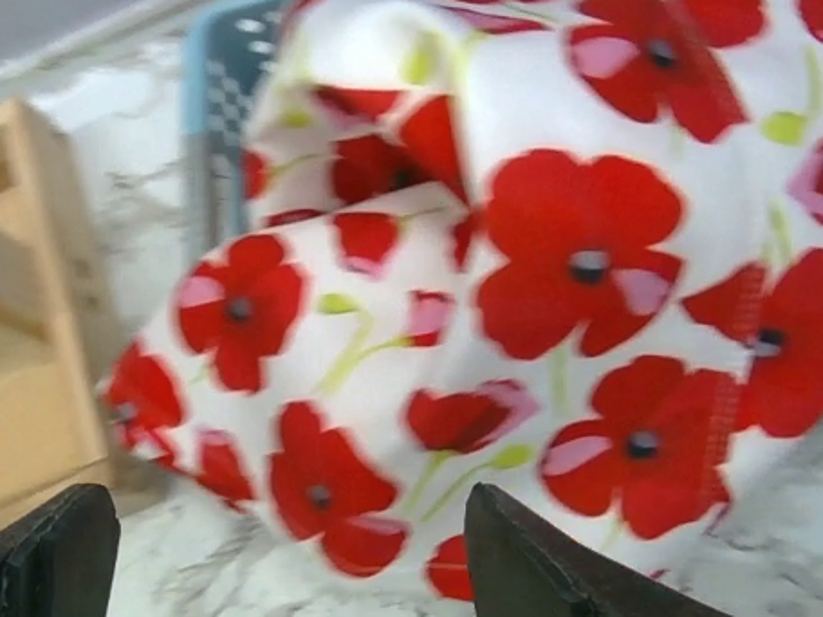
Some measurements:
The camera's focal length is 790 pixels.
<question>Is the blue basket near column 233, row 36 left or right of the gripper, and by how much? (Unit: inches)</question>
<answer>Estimate: 1.3 in left.</answer>
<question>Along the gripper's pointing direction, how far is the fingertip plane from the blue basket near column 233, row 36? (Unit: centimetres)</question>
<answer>Around 29.2 cm to go.</answer>
